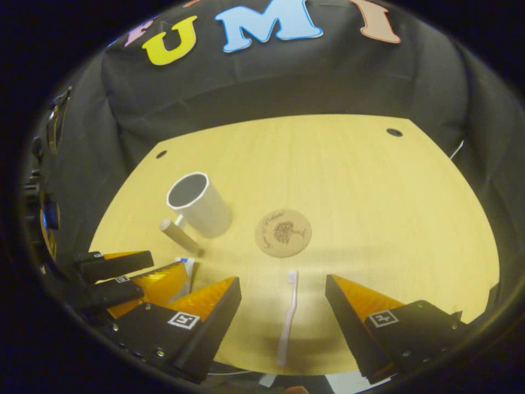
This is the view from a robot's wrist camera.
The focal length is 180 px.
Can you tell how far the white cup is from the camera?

roughly 257 millimeters

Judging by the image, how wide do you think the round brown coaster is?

roughly 94 millimeters

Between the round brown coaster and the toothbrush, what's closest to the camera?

the toothbrush

